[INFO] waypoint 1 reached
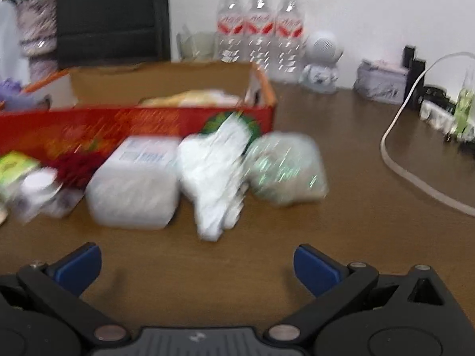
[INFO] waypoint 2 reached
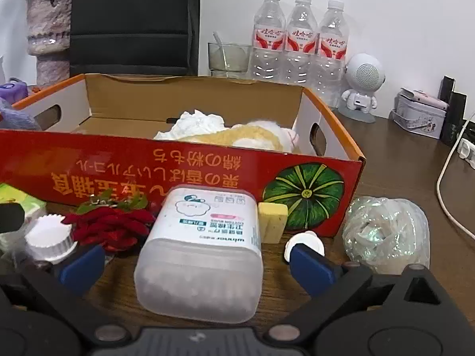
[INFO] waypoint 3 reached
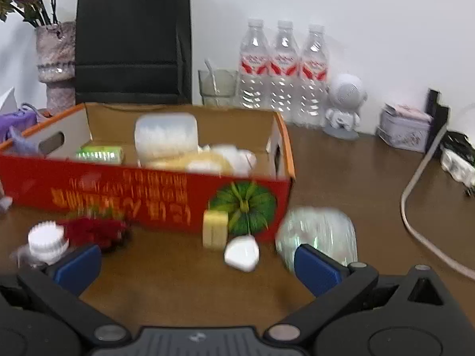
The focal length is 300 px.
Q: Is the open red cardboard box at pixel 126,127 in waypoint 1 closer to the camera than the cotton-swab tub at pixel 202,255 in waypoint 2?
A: no
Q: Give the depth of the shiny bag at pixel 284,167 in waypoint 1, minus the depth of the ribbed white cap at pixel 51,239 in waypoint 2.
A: 0.041 metres
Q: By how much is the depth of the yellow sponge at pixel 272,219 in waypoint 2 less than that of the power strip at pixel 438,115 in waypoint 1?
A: 0.218 metres
